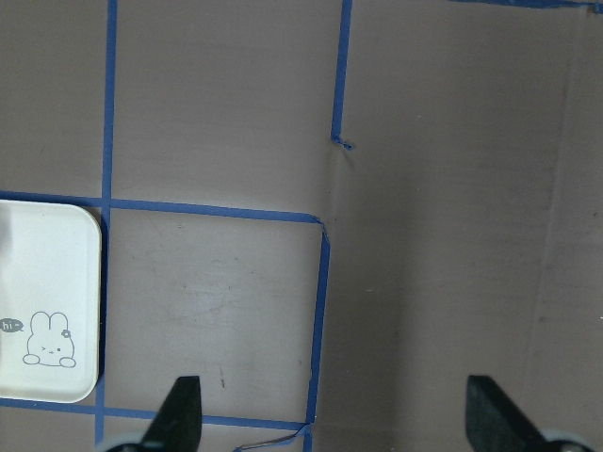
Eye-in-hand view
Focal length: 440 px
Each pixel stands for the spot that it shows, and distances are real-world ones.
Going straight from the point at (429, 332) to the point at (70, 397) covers 41.0 centimeters.
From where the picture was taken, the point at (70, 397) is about 49.2 centimeters away.
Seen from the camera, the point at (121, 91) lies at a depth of 45.7 centimeters.
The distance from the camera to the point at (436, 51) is 45.2 centimeters.
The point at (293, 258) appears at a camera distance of 47.7 centimeters.
